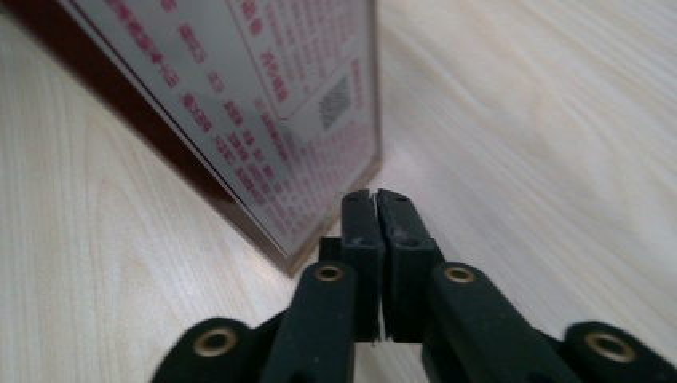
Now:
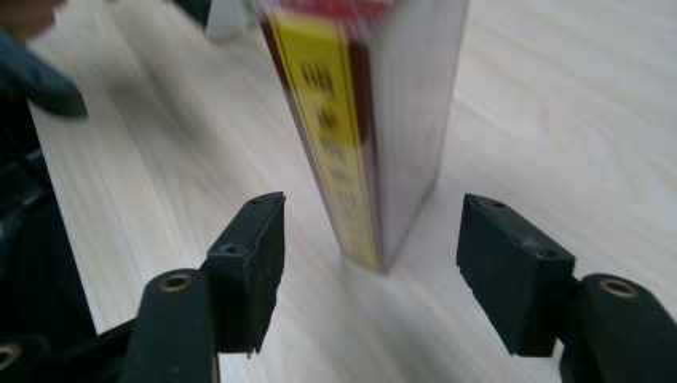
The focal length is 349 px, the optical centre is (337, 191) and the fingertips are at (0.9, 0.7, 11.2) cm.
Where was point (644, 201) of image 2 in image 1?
[631, 229]
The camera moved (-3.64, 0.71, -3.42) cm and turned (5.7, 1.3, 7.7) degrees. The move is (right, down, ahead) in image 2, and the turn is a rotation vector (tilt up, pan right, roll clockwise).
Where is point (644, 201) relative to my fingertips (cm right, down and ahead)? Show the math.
In image 1: (631, 229)
Lens distortion: small
Corrected for the turn = (631, 229) rotated by (-5.7, -1.3, -7.7) degrees = (625, 224)
Parallax in y = 224 - 201 = 23 px
Pixels from centre = 224 - 191 = 33 px
Depth = (focal length × move down - pixels from centre × move ahead) / parallax = (349 × 0.71 - 33 × (-3.42)) / 23 = (247.79 - (-112.86)) / 23 = 360.65 / 23 = 15.7 cm
Right of the camera ≈ 14.0 cm
Down from the camera ≈ 0.5 cm
Offset = (right, down, depth) - fingertips = (14.0, 0.5, 15.7) - (0.9, 0.7, 11.2) = (13.1, -0.2, 4.5) cm
Between the fingers? no
